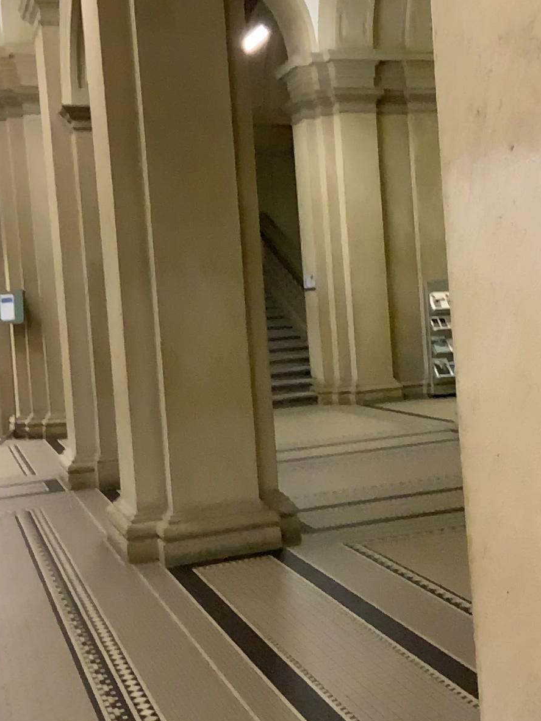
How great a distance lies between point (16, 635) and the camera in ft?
14.7

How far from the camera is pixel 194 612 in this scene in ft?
15.3

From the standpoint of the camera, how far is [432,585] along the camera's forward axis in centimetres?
477

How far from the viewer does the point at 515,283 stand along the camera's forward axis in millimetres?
1850

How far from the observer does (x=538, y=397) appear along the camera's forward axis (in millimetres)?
1820

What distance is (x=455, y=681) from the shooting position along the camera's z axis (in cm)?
369

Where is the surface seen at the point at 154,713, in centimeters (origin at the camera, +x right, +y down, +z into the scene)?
(-42, 127, 357)

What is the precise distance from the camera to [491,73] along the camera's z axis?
1.85 meters

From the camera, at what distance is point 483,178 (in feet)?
6.29

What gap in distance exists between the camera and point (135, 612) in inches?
185
